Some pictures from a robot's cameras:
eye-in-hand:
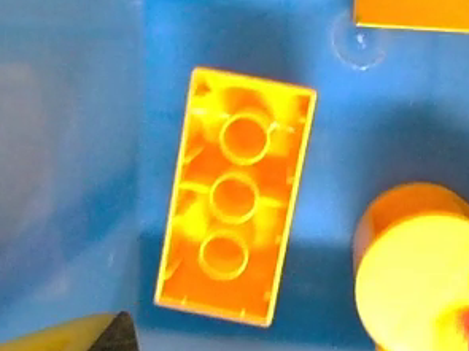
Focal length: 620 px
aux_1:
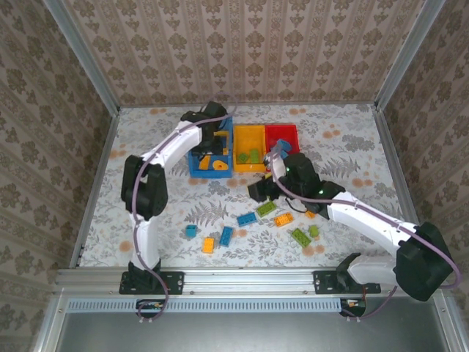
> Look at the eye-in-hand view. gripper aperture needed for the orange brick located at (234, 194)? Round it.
3cm
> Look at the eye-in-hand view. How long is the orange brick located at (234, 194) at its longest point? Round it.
6cm
